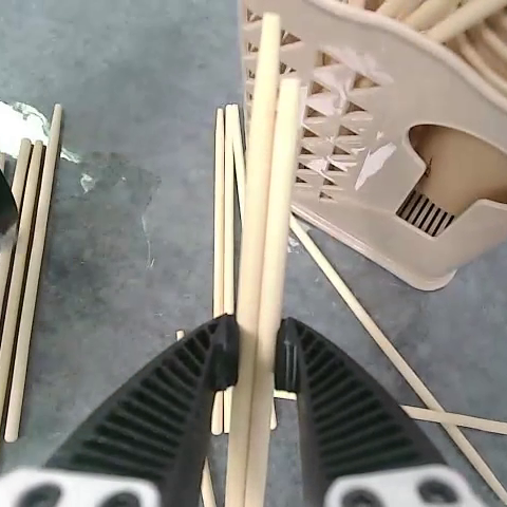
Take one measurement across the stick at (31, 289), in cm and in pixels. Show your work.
Actual size ≈ 19.9 cm
Endpoints: (9, 441), (58, 104)
Size in pixels = √((58 − 9)² + (441 − 104)²) = 341 px
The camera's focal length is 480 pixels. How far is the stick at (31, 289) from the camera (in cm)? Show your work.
Distance = focal length × actual size / size in pixels = 480 × 19.9 / 341 = 28.0 cm
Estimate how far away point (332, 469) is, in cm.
8.1
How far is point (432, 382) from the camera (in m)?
0.263
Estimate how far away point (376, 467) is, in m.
0.081
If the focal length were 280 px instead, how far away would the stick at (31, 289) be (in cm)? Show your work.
Distance = focal length × actual size / size in pixels = 280 × 19.9 / 341 = 16.3 cm
